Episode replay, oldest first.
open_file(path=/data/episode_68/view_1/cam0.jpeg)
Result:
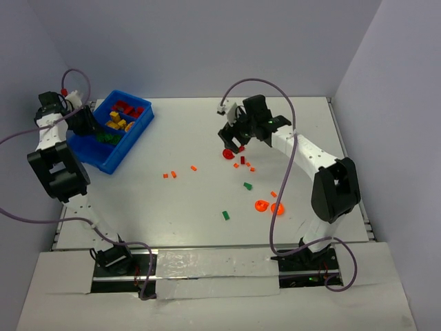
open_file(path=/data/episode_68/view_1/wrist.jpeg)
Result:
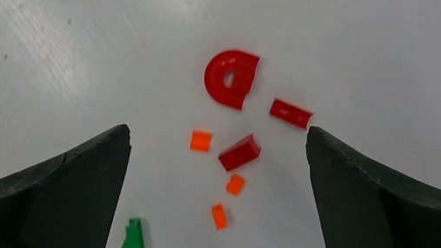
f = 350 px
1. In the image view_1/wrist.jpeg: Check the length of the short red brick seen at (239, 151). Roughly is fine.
Probably 3 centimeters.
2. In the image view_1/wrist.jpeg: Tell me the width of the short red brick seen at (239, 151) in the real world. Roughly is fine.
Around 2 centimeters across.
